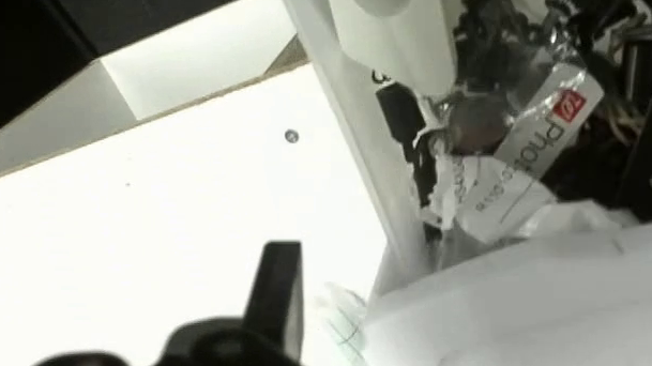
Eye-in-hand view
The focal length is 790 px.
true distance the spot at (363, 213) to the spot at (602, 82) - 20.8 cm
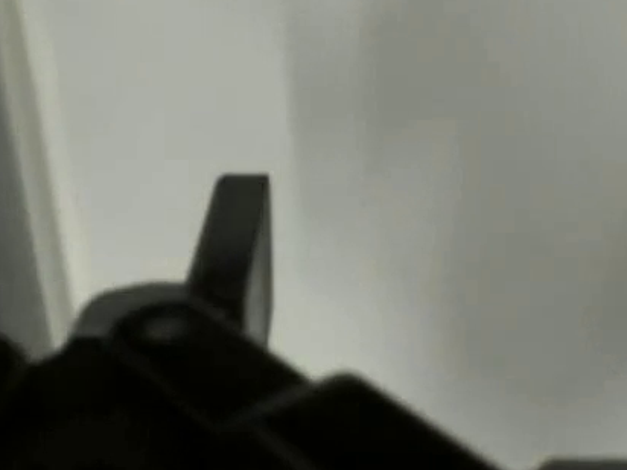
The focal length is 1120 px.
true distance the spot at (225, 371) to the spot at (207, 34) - 17.0 cm
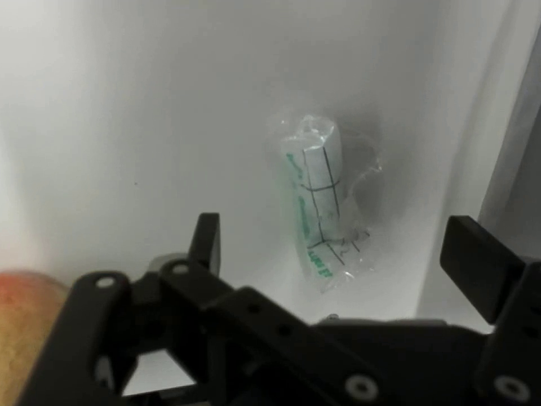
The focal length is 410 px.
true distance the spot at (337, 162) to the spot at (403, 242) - 6.6 cm
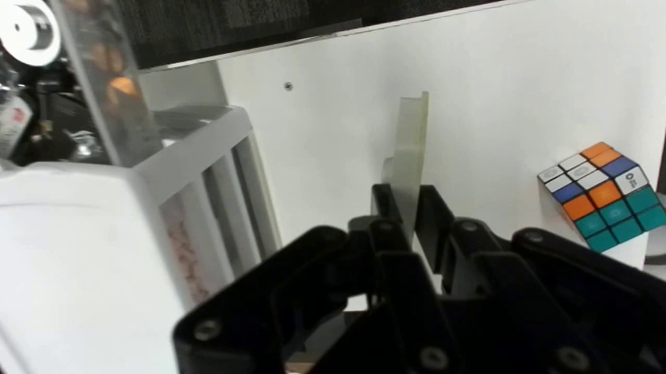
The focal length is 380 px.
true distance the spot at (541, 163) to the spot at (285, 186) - 23.9 cm
